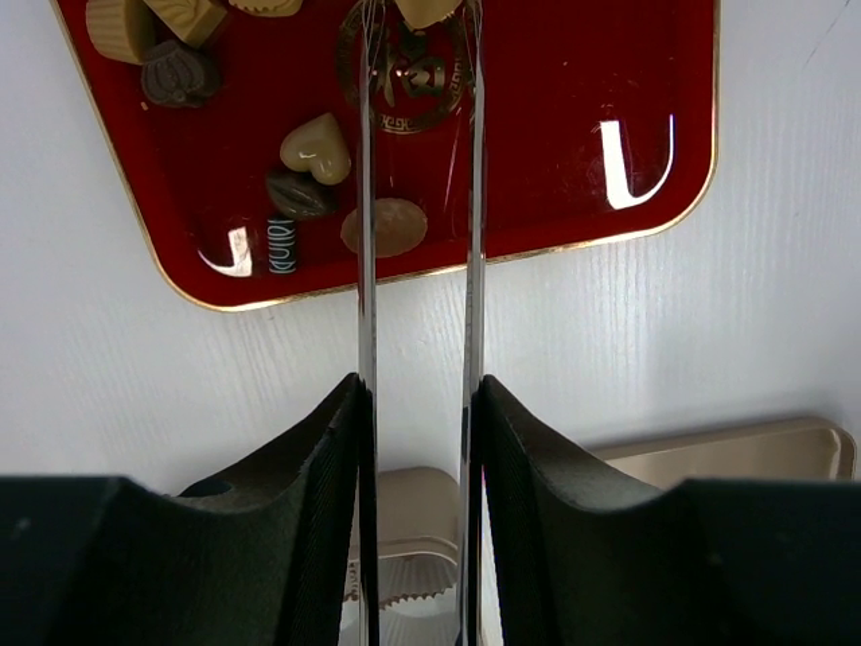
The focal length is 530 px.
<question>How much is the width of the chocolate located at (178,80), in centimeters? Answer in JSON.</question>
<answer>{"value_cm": 2.7}</answer>
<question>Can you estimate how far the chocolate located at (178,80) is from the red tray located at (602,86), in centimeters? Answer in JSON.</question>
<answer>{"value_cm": 17.0}</answer>
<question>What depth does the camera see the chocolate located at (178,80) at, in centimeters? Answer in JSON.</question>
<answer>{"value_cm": 20.2}</answer>
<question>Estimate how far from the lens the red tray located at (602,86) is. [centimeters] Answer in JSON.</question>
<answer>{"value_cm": 22.0}</answer>
